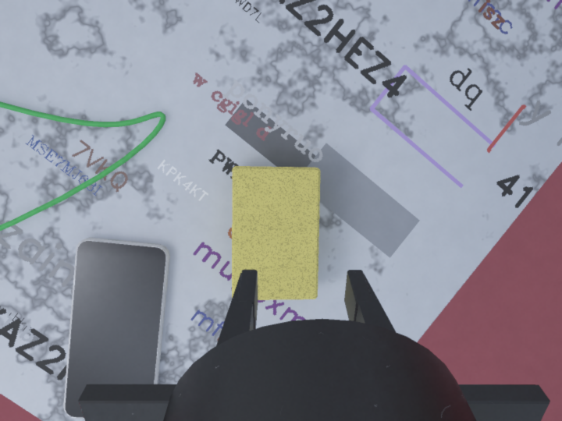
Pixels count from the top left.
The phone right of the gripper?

nope

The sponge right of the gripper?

nope

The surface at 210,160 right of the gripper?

nope

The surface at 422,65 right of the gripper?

yep

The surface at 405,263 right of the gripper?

yep

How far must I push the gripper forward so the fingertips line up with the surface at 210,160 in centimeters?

Looks like 17.8 cm.

